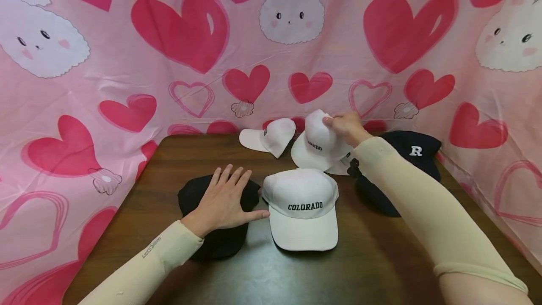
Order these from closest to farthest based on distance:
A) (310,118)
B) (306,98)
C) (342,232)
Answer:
(342,232), (310,118), (306,98)

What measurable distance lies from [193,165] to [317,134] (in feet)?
1.37

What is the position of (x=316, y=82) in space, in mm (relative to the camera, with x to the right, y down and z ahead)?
(157, -272, 692)

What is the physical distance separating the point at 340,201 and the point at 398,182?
0.767 feet

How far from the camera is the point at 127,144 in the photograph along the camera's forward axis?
0.59 m

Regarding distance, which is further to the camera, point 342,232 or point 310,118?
point 310,118

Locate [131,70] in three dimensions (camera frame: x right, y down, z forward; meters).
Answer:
(-0.363, -0.234, 0.508)

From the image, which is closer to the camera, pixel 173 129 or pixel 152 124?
pixel 152 124

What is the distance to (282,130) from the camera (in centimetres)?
68.6

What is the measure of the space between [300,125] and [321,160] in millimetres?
211

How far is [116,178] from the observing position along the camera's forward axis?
51.0 centimetres

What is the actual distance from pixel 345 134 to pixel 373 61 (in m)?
0.34

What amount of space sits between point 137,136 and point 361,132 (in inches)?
25.67

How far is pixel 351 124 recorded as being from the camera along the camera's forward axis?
17.59 inches

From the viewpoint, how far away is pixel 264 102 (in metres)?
0.74

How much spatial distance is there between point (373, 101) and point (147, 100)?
75.6 cm

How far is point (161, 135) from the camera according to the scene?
0.75 metres

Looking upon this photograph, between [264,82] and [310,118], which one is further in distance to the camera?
[264,82]

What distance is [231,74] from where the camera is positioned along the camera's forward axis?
62.9cm

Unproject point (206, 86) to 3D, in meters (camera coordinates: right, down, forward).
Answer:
(-0.219, -0.243, 0.656)

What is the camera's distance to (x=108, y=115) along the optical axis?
0.55 metres

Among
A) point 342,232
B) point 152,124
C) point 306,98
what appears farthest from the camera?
point 306,98

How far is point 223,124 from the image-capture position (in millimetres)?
797
